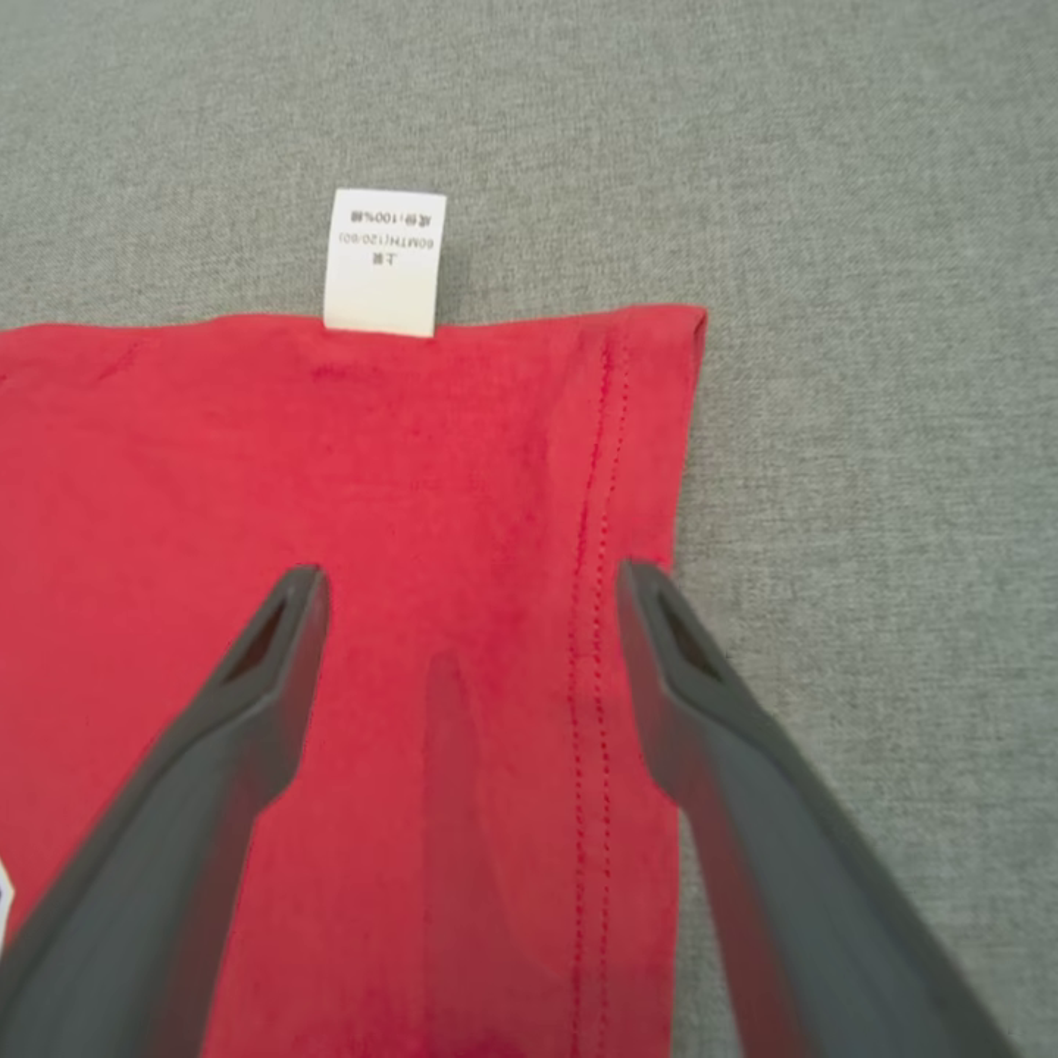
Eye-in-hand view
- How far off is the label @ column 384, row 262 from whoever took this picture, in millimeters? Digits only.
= 164
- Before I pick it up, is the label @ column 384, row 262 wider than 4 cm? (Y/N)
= N
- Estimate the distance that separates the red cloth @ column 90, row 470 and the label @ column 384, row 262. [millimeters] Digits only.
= 93
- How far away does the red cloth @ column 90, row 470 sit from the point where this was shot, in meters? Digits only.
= 0.186
